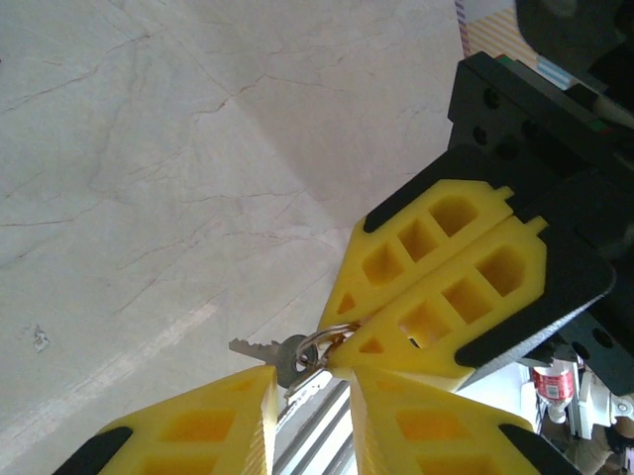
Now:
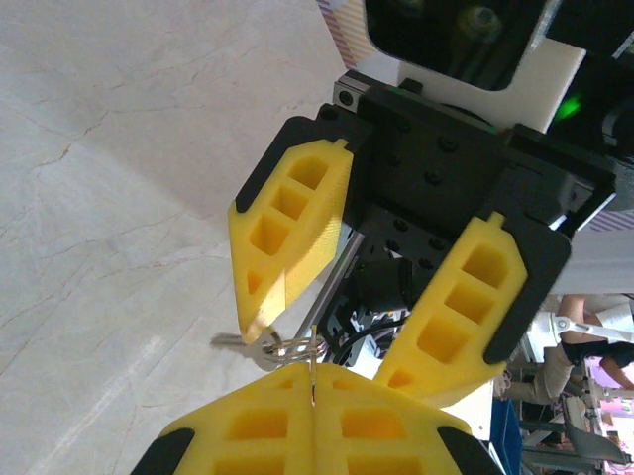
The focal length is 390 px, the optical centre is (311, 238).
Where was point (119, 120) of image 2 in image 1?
[270, 85]
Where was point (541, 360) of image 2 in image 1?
[588, 437]
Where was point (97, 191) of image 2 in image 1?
[239, 150]
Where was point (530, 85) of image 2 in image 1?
out of view
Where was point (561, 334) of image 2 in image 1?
[617, 418]
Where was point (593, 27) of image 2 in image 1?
moved
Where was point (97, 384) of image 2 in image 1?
[201, 338]
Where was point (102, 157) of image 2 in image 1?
[249, 118]
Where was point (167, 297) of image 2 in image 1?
[275, 270]
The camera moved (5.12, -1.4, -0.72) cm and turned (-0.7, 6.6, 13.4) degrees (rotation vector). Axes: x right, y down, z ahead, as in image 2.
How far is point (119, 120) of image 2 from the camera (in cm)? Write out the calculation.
Match in image 1: (270, 85)
Lens distortion: small
Corrected for the turn = (270, 85) rotated by (0.7, -6.6, -13.4) degrees = (188, 95)
Parallax in x = 188 - 119 = 69 px
Pixels from centre = 188 - 311 = -123 px
Depth = (focal length · move right - pixels from centre · move ahead) / parallax = (390 · 5.12 - (-123) · (-0.72)) / 69 = (1996.8 - 88.56) / 69 = 1908.24 / 69 = 27.7 cm
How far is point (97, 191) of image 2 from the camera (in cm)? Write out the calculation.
Match in image 1: (239, 150)
Lens distortion: small
Corrected for the turn = (239, 150) rotated by (0.7, -6.6, -13.4) degrees = (172, 167)
Parallax in x = 172 - 97 = 75 px
Pixels from centre = 172 - 311 = -139 px
Depth = (focal length · move right - pixels from centre · move ahead) / parallax = (390 · 5.12 - (-139) · (-0.72)) / 75 = (1996.8 - 100.08) / 75 = 1896.72 / 75 = 25.3 cm
